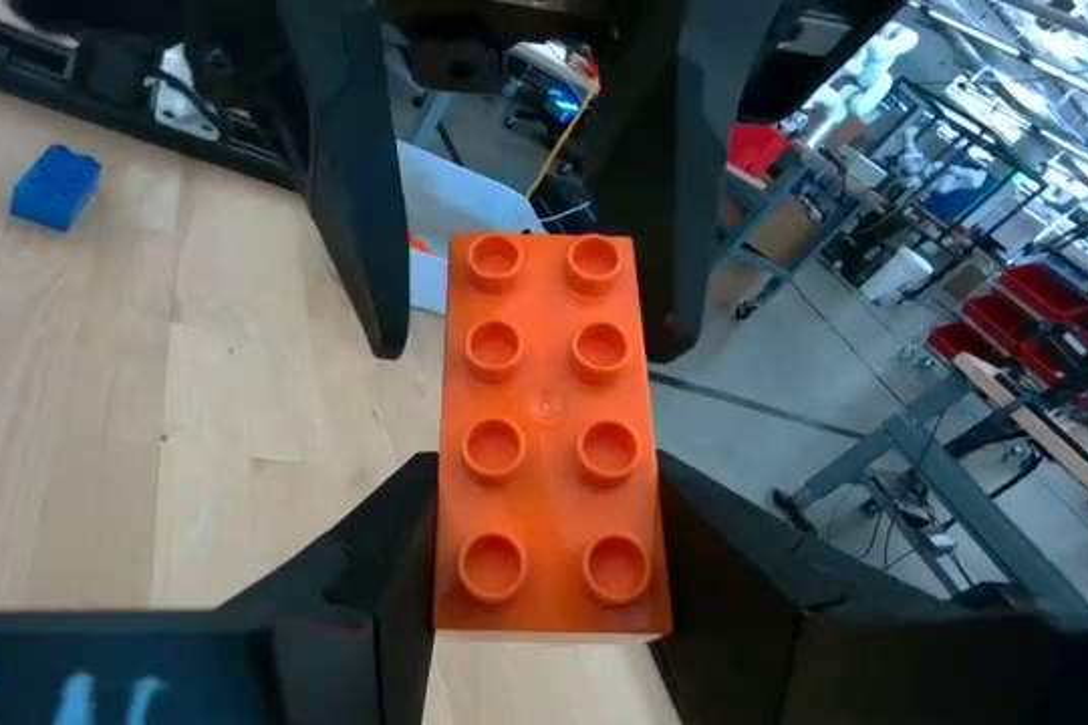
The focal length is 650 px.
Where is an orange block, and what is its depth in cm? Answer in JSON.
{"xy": [553, 556], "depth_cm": 8.7}
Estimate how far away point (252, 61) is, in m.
0.125
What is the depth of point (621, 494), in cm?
9.1
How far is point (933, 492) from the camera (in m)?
2.227
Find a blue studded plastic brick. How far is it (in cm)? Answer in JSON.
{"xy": [55, 188], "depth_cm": 40.1}
